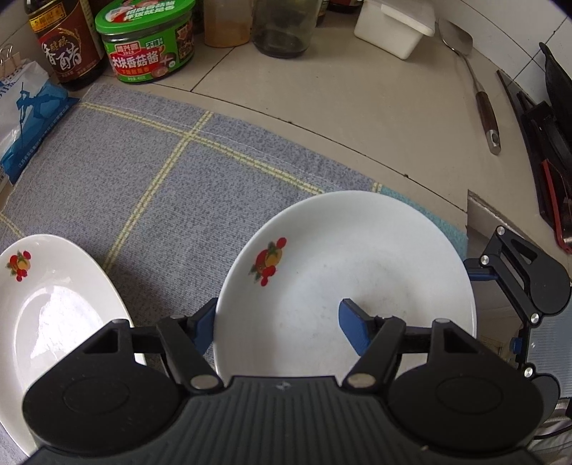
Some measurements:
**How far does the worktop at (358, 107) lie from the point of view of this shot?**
23.8 centimeters

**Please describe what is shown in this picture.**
A black gripper is positioned over a worktop where white dishes with floral decorations rest on a grey cloth with yellow lines, with jars, a white container and a spoon further back.

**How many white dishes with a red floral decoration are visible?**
Two dishes

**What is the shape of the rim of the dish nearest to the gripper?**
Round

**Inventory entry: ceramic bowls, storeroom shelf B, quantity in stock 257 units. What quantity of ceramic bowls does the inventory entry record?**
257 units

